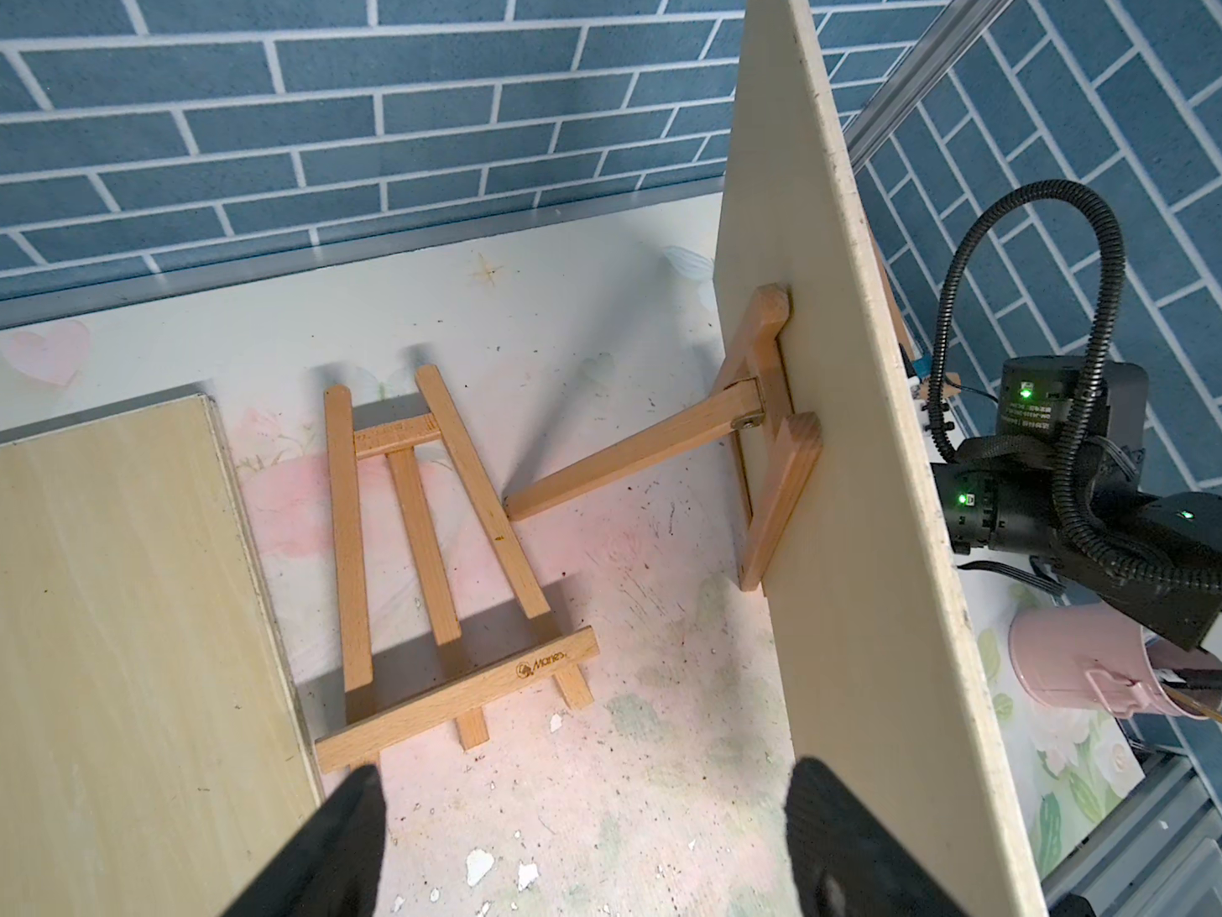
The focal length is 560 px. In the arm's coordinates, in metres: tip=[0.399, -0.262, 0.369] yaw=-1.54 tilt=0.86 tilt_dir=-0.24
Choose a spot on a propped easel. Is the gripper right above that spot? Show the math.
Propped easel: at (456, 701)
Going straight down, the gripper lands at: (449, 694)
Gap right in the picture: about 0.006 m
Gap up in the picture: about -0.004 m
Picture right, in the arm's axes = (cos(yaw), sin(yaw)) = (cos(-1.54), sin(-1.54)) = (0.031, -1.000)
Picture up, in the arm's axes = (-sin(yaw), cos(yaw)) = (1.000, 0.031)
Move = gap right * picture right + gap up * picture up = 0.006 * (0.031, -1.000) + (-0.004) * (1.000, 0.031) = (-0.004, -0.006) m
Target = tip + move = (0.399, -0.262) + (-0.004, -0.006) = (0.395, -0.268) m
Length of the move = sqrt((-0.004)^2 + (-0.006)^2) = 0.007 m
Lined up (within 0.02 m)? 0.007 < 0.02, so yes
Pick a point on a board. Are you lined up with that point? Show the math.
Board: at (54, 746)
Going straight down, the gripper lands at: (449, 694)
Gap right in the picture: about -0.231 m
Gap up in the picture: about -0.025 m
Picture right, in the arm's axes = (cos(yaw), sin(yaw)) = (cos(-1.54), sin(-1.54)) = (0.031, -1.000)
Picture up, in the arm's axes = (-sin(yaw), cos(yaw)) = (1.000, 0.031)
Move = gap right * picture right + gap up * picture up = -0.231 * (0.031, -1.000) + (-0.025) * (1.000, 0.031) = (-0.032, 0.230) m
Target = tip + move = (0.399, -0.262) + (-0.032, 0.230) = (0.367, -0.032) m
Length of the move = sqrt((-0.032)^2 + 0.230^2) = 0.232 m
Lined up (within 0.02 m)? 0.232 >= 0.02, so no
